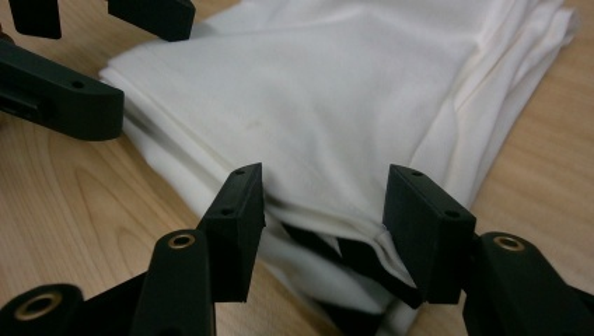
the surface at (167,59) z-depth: 0.143 metres
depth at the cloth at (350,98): 0.125 metres
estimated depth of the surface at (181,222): 0.131 metres
